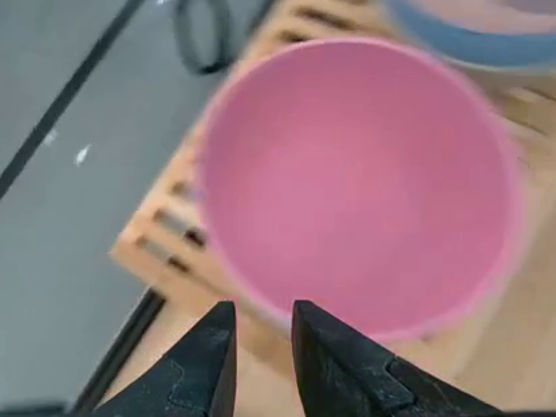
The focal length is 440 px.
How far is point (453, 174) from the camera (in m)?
0.218
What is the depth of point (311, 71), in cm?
22.3
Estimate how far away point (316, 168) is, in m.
0.239
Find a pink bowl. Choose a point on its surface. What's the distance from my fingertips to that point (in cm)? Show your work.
Where the fingertips would meet: pixel (271, 317), depth ~ 11.0 cm
Pink bowl: pixel (362, 184), depth ~ 23.7 cm
Forward = object depth - fingertip depth = 23.7 - 11.0 = 12.7 cm
Right of the fingertips ~ 6.1 cm
Down from the fingertips ~ -5.0 cm
Total distance = sqrt(forward**2 + right**2 + down**2) = sqrt(12.7**2 + 6.1**2 + (-5.0)**2) = 14.9 cm
